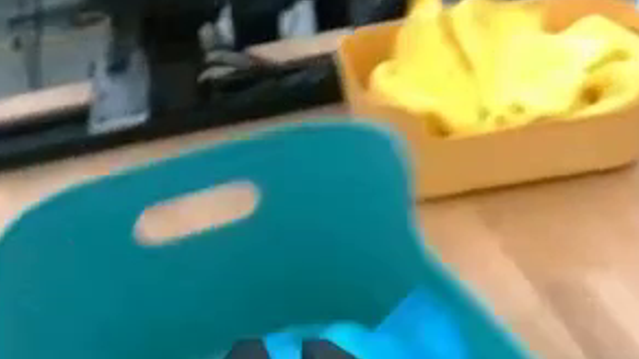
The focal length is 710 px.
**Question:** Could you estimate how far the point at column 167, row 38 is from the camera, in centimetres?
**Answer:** Roughly 59.4 cm.

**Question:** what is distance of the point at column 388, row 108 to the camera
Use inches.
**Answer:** I'd estimate 18.1 in.

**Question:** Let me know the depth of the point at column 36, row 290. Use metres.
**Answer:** That's 0.295 m.

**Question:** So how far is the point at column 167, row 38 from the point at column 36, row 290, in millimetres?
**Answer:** Approximately 341 mm.

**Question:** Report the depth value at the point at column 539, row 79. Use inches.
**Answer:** Roughly 19.5 in from the viewpoint.

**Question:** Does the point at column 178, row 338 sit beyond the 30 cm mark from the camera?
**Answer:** yep

